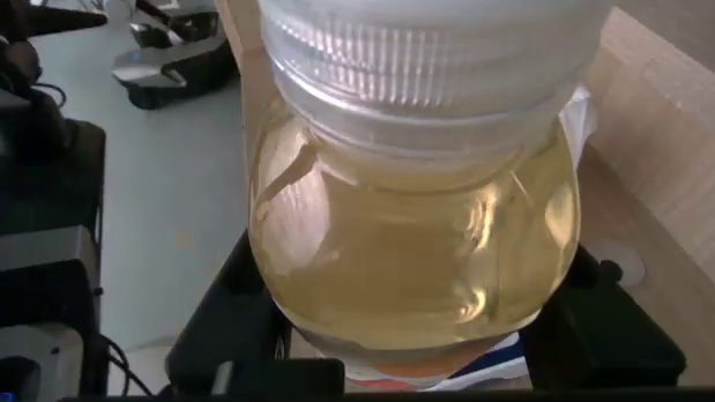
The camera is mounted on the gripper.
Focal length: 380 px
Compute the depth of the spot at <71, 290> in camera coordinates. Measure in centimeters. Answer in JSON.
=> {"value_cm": 43.8}
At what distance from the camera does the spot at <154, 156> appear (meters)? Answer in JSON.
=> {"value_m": 1.667}
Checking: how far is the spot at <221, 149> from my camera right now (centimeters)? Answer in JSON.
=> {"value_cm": 166.7}
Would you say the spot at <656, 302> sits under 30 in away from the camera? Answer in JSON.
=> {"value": true}
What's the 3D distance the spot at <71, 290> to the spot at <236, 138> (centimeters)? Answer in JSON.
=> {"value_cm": 133.7}
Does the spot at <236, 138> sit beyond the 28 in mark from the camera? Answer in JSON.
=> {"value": true}
